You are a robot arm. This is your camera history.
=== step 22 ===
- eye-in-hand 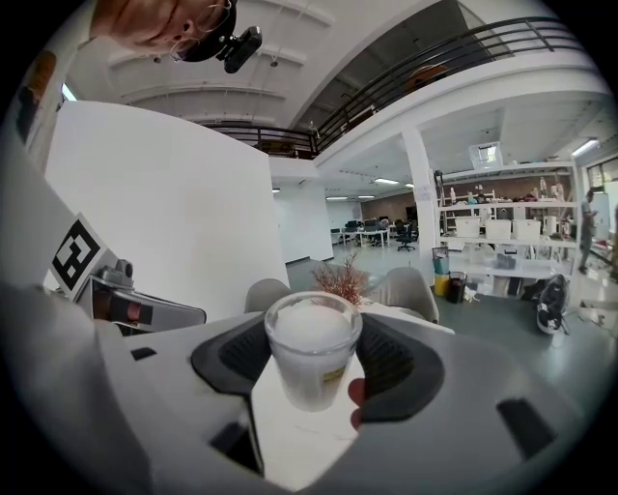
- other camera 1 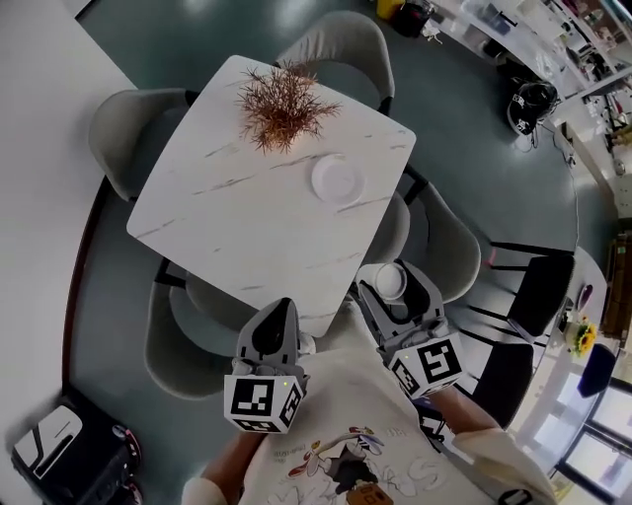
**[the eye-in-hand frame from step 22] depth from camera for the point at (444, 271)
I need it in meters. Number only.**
1.47

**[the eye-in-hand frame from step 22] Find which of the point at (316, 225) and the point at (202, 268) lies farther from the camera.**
point at (316, 225)

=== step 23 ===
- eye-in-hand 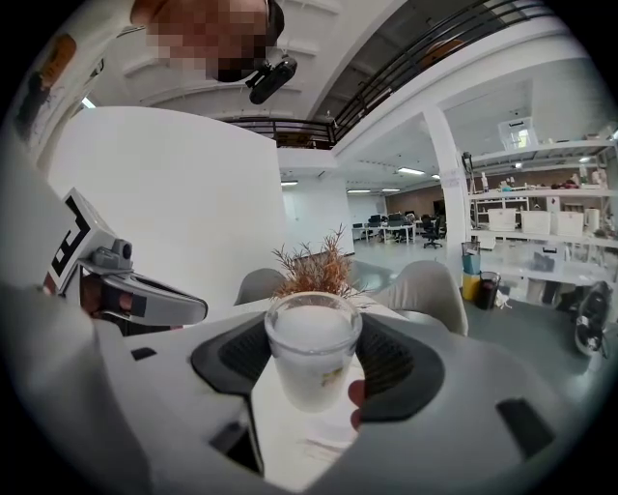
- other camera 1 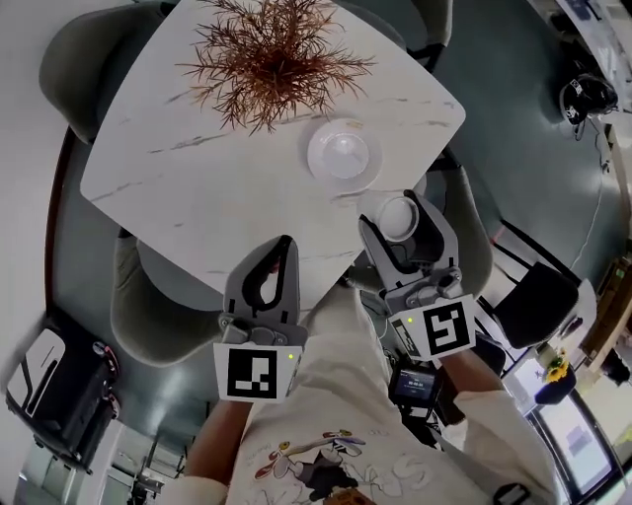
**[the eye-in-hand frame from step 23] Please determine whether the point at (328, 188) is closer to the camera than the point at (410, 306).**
No

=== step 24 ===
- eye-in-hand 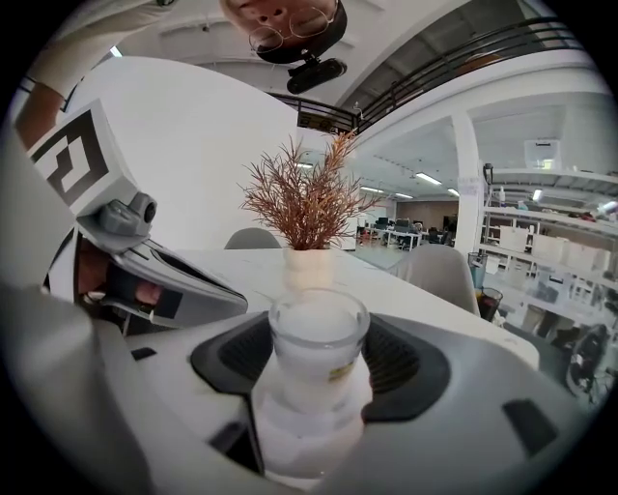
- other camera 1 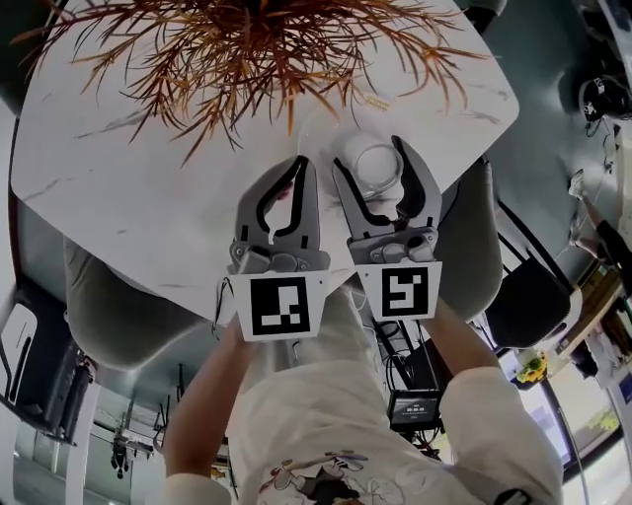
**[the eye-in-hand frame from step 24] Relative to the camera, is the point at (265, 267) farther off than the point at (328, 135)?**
No

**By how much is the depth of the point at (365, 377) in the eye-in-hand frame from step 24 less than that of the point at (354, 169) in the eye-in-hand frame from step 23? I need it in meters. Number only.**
3.63

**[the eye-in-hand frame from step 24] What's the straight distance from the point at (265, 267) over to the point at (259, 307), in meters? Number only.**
0.18

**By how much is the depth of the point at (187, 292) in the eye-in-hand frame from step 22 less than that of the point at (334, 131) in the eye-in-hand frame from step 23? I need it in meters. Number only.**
2.55

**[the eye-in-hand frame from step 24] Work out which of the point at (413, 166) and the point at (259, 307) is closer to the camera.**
point at (259, 307)

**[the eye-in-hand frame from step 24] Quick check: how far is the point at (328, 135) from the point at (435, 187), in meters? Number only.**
4.30

